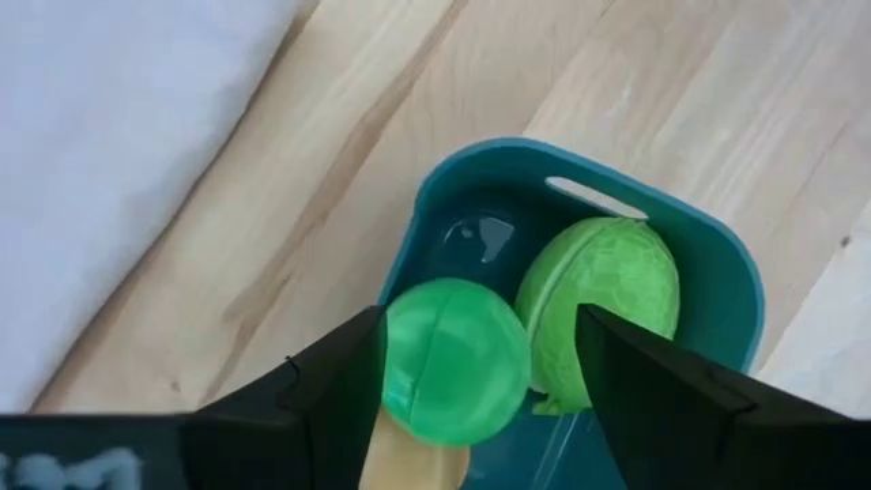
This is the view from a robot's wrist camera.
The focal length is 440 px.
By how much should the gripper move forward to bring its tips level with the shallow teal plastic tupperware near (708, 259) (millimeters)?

22

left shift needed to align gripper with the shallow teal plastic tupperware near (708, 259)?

No

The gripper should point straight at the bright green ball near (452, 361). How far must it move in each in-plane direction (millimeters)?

left 7, down 11

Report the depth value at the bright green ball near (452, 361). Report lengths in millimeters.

112

